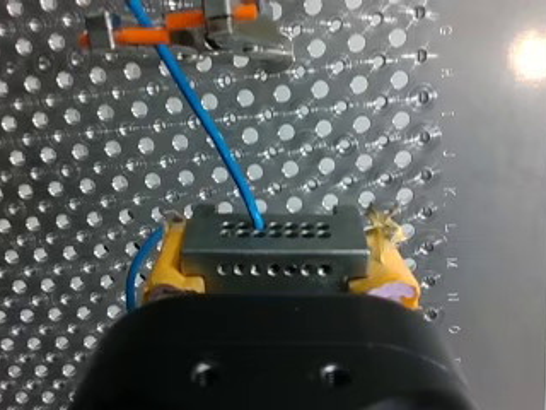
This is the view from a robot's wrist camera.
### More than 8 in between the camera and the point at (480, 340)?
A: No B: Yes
B

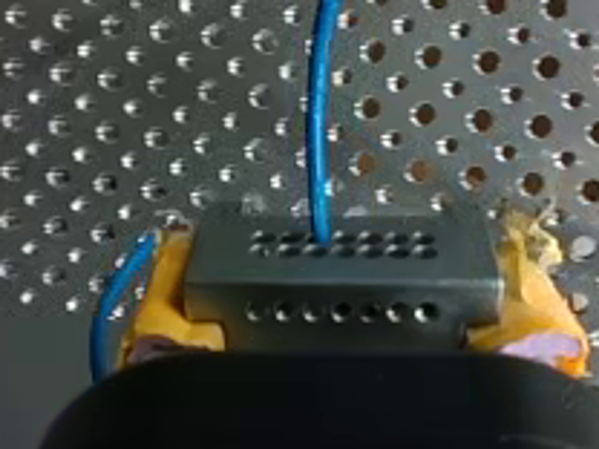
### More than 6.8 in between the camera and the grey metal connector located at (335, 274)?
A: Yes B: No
B

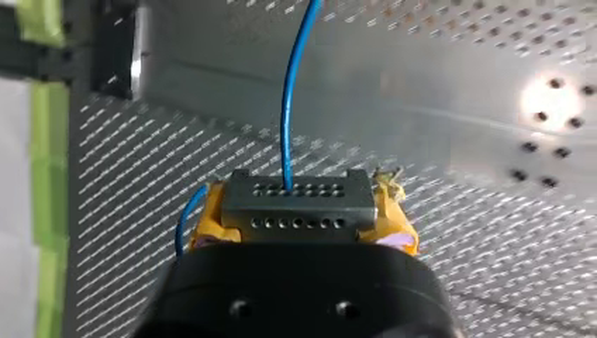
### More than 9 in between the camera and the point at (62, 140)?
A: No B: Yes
B

